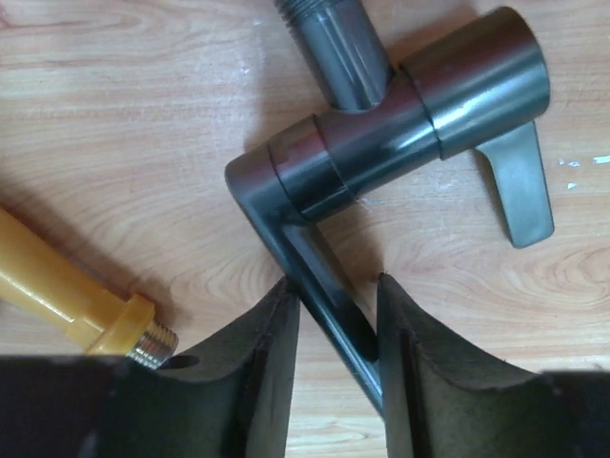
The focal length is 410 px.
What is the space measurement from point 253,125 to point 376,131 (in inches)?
1.71

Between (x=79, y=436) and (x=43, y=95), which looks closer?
(x=79, y=436)

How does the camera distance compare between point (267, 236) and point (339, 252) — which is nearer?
point (267, 236)

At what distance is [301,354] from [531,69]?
12.8cm

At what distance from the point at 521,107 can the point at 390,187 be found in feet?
0.158

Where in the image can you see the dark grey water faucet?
(388, 133)

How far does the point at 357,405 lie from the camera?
18.0cm

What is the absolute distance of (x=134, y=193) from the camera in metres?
0.141

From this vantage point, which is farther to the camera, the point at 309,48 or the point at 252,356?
the point at 309,48

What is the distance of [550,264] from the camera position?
14.5 centimetres

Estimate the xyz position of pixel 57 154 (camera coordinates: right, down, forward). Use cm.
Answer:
(-7.7, -2.3, 13.6)

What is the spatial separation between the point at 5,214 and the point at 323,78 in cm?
10.6

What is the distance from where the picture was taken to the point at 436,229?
0.463 feet

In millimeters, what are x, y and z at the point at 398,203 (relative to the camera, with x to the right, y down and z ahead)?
(32, -9, 138)

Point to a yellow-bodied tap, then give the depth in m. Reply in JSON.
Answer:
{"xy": [26, 277], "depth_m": 0.132}

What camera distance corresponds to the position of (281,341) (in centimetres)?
10.8

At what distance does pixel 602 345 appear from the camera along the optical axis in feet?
0.526

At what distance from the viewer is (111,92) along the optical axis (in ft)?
0.417

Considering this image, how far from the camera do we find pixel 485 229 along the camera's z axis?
0.140 metres
